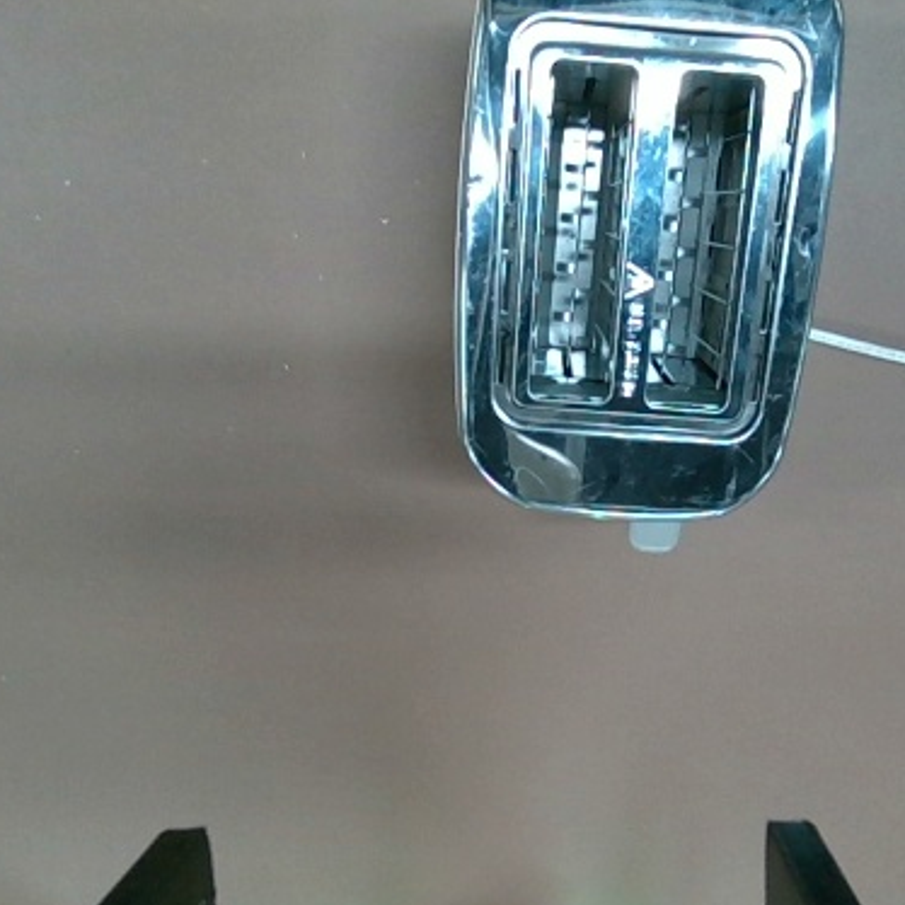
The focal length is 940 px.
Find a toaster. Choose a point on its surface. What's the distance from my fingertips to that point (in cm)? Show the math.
Where the fingertips would meet: at (490, 841), depth ≈ 16.4 cm
Toaster: at (647, 218), depth ≈ 39.1 cm
Ahead = object depth - fingertip depth = 39.1 - 16.4 = 22.7 cm
Right of the fingertips ≈ 5.0 cm
Down from the fingertips ≈ -17.7 cm
Straight-line distance = √(ahead² + right² + down²) = √(22.7² + 5.0² + (-17.7)²) = 29.2 cm
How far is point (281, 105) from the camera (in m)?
0.545
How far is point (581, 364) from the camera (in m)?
0.443
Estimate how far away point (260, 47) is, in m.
0.536
